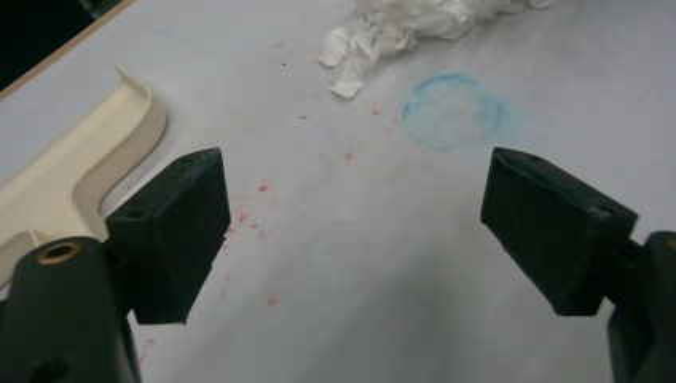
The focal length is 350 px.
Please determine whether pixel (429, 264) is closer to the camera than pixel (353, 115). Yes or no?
yes
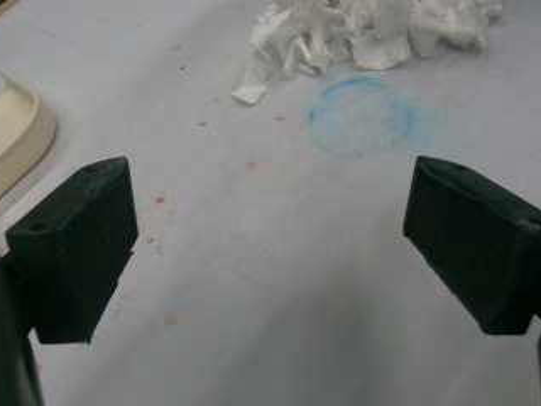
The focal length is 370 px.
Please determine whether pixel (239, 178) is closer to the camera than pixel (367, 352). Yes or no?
no
